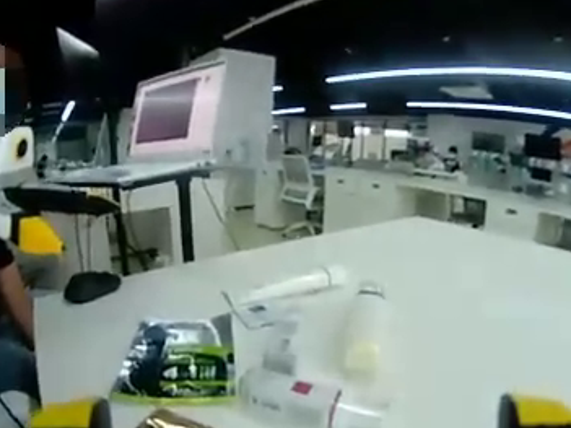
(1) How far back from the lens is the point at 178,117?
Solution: Approximately 0.80 meters.
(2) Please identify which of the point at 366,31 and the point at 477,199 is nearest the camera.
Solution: It's the point at 477,199.
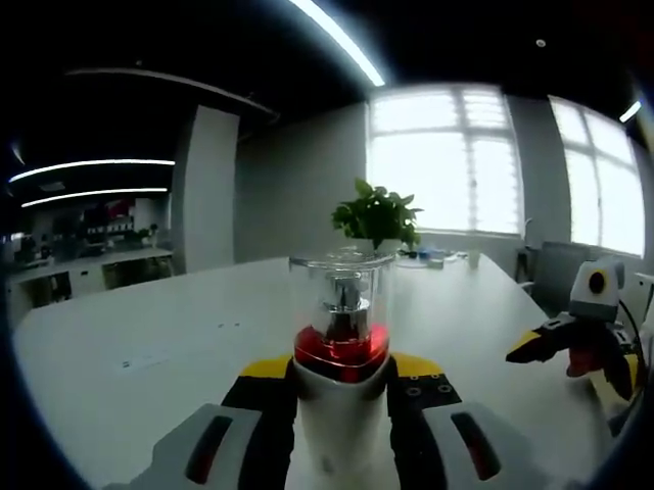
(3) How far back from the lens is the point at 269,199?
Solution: Approximately 2.99 meters.
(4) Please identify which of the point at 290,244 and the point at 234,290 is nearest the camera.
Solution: It's the point at 234,290.
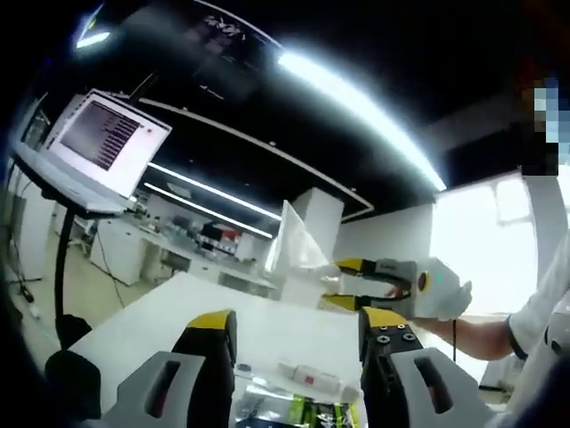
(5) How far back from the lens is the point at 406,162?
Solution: Approximately 2.21 meters.
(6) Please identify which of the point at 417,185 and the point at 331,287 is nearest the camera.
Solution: It's the point at 331,287.
